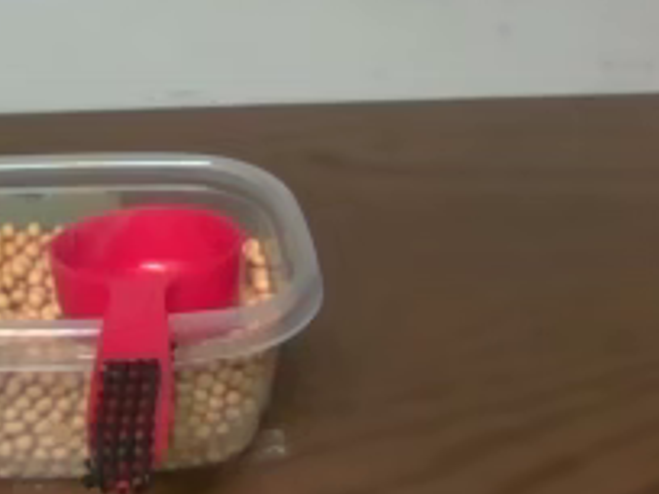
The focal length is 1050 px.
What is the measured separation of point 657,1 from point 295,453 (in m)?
0.42

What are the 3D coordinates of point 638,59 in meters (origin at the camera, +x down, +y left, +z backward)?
(-0.116, -0.188, -0.682)

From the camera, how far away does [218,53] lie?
2.000 feet

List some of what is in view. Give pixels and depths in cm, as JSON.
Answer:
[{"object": "red scoop", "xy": [146, 282], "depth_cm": 31.3}]

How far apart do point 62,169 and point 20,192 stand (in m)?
0.02

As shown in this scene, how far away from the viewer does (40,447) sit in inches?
12.72

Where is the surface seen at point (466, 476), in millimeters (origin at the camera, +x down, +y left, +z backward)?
(79, -46, -366)

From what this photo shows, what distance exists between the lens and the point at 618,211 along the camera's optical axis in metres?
0.55

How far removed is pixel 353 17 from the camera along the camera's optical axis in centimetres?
62.1

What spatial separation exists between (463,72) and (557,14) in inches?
2.51

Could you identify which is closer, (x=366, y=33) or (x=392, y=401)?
(x=392, y=401)

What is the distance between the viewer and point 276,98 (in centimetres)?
63.4

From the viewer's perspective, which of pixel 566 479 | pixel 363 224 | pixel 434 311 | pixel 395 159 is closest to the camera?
pixel 566 479

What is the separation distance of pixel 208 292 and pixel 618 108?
404 mm

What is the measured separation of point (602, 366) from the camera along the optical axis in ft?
1.41

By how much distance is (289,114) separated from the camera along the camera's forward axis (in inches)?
24.62

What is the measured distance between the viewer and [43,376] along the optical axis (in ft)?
1.00
